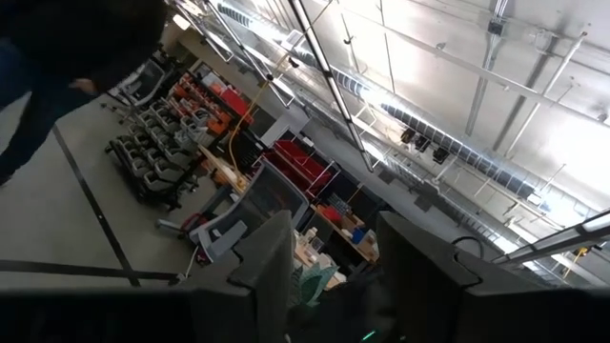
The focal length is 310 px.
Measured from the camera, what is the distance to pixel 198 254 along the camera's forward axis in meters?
2.642

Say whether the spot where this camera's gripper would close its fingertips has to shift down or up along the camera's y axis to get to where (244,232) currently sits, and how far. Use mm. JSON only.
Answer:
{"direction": "down", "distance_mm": 310}

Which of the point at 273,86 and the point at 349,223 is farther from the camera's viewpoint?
the point at 273,86

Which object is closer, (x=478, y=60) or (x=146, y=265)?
(x=146, y=265)

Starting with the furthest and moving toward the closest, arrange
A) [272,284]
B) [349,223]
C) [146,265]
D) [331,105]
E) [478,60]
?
1. [331,105]
2. [349,223]
3. [478,60]
4. [146,265]
5. [272,284]

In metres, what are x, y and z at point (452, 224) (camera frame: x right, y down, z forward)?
(1.991, 0.687, 4.210)

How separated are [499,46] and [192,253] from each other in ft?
10.191

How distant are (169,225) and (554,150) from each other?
3.527 meters

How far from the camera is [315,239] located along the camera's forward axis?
2313mm

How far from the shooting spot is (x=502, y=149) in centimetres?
334.1

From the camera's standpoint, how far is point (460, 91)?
3.168 meters

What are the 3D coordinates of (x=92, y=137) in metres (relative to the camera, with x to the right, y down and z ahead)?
(-2.239, -0.383, 3.199)

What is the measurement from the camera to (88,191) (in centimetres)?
234.4

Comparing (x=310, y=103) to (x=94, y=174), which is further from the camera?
(x=310, y=103)

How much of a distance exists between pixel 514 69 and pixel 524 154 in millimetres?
1060

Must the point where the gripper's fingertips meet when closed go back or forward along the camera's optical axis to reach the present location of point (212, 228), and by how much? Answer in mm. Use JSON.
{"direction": "forward", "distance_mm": 1743}

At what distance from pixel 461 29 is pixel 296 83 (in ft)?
10.001

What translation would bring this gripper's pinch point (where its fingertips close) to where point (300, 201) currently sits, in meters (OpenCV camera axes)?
(-0.043, 0.126, 1.539)

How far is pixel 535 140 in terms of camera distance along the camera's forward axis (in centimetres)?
287.1

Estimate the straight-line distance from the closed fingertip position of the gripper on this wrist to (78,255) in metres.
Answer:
2.141

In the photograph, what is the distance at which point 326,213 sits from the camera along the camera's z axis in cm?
376.4

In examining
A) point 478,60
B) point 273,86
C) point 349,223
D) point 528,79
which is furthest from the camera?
point 273,86

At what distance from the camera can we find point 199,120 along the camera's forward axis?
2875 mm

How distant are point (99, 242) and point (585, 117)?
130.19 inches

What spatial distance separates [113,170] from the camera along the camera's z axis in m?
2.964

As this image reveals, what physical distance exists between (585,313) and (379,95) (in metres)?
4.025

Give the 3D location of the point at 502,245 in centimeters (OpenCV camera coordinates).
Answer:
(237.9, 86.4, 371.6)
